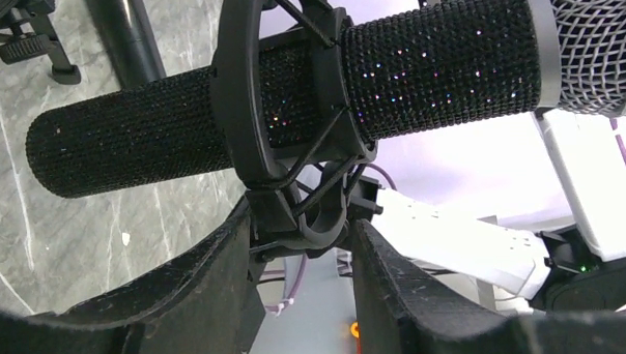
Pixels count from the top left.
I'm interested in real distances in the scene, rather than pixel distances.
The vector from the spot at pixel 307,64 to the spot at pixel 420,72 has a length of 3.2cm.
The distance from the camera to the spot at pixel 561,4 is 11.6cm.
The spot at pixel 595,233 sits 44.0cm from the camera.
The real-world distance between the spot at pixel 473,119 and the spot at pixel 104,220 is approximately 28.2cm.
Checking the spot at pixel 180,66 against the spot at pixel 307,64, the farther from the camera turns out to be the spot at pixel 180,66.
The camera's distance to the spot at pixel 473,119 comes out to 13.0cm.
